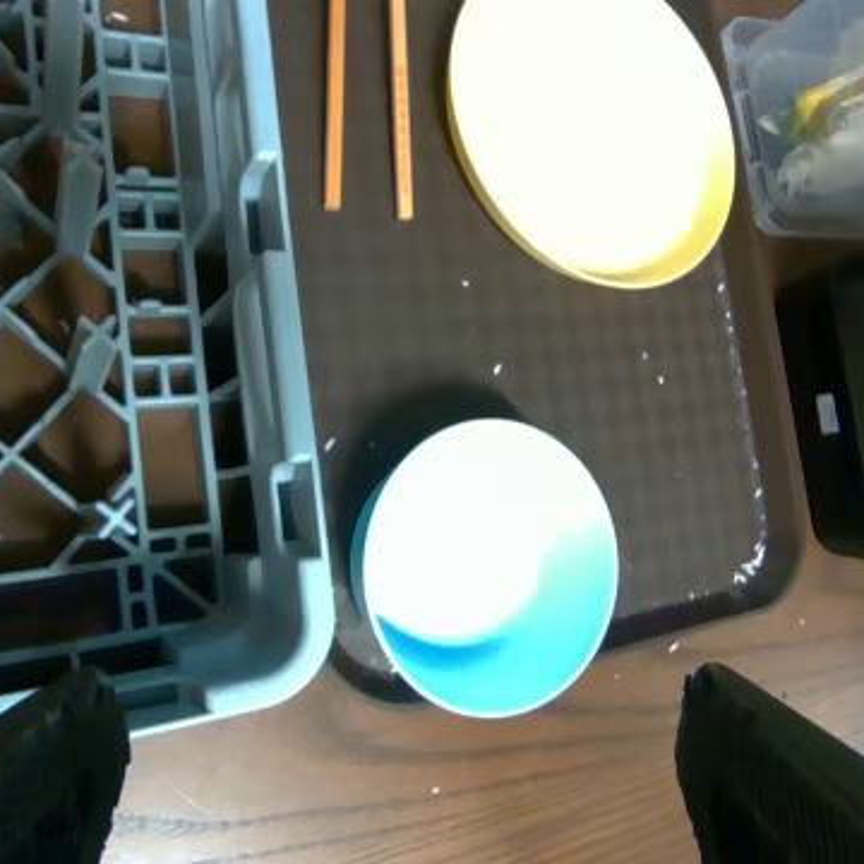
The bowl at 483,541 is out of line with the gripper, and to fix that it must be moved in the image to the left.
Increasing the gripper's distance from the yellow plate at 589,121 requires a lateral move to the left.
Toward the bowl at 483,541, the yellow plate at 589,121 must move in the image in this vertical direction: down.
